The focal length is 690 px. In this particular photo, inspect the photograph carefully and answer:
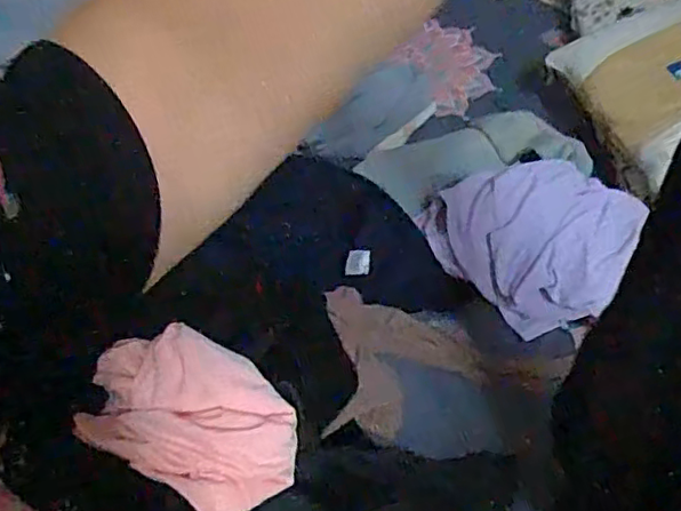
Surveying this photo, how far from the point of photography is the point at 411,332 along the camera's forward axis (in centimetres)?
84.6

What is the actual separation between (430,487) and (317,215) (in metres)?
0.34

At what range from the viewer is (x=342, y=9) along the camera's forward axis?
32.1 cm

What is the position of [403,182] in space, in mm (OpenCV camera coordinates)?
(87, -100, 947)

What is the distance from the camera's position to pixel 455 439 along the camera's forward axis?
2.501 feet

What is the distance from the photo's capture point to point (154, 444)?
62.1 cm

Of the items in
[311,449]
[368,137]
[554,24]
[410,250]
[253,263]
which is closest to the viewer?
[311,449]

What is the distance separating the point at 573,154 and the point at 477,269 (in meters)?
0.23

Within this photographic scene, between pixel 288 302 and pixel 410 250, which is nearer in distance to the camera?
pixel 288 302

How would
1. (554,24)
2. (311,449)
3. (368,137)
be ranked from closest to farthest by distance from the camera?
(311,449) < (368,137) < (554,24)

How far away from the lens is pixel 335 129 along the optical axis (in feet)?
3.55

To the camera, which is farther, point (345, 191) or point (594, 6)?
point (594, 6)

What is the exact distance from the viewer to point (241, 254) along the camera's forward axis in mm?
797

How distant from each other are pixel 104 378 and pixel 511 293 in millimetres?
476

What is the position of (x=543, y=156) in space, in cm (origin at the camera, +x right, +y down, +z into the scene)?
(26.9, -13.2, 91.9)

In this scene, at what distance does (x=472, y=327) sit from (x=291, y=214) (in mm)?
261

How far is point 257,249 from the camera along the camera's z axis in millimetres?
810

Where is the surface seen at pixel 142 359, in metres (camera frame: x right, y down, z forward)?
(-0.186, 0.098, 0.648)

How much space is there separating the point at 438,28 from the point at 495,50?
11.3 cm

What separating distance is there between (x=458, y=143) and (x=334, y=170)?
20.6cm

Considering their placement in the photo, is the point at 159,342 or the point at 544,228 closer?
the point at 159,342

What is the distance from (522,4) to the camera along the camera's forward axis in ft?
4.32

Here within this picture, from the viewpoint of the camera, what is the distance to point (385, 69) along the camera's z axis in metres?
1.12
